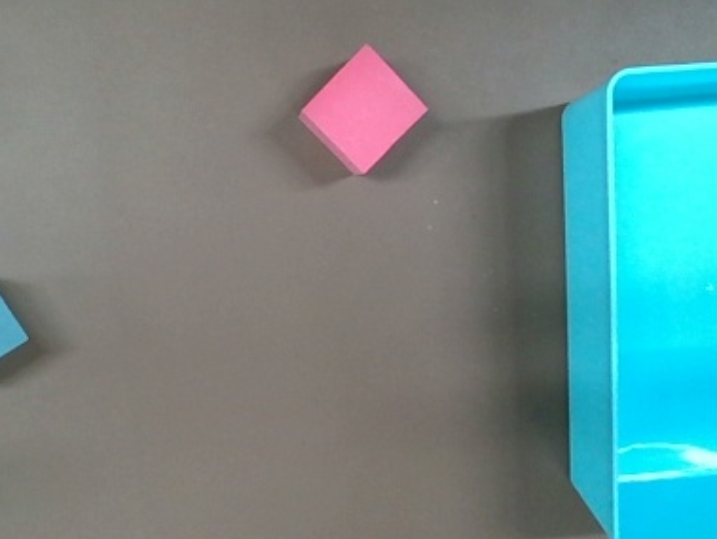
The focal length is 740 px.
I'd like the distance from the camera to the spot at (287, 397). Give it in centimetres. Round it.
56 cm
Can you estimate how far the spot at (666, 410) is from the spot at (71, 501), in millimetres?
473 mm
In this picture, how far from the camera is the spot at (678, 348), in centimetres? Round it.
59 cm
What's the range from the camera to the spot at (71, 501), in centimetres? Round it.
55 cm
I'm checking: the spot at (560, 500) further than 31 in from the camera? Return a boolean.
False
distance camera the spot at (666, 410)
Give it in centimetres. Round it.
59 cm
